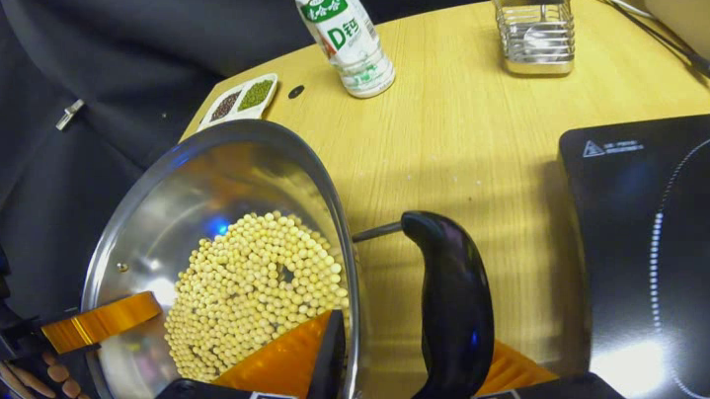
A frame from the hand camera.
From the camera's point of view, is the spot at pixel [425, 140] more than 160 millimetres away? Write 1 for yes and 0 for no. 1
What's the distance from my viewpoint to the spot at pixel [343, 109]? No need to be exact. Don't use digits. Three hundred seventy-two millimetres
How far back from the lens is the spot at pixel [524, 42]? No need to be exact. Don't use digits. Two hundred forty-four millimetres
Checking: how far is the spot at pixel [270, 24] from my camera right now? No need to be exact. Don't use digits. Five hundred sixty-two millimetres
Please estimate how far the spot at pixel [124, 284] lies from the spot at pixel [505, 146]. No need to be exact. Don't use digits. Three hundred sixty-three millimetres
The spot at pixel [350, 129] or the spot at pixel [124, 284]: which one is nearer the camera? The spot at pixel [124, 284]
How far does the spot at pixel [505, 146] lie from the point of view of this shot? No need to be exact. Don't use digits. Two hundred forty-six millimetres
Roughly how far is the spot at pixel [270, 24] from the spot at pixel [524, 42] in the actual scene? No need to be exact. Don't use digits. Five hundred thirty-seven millimetres
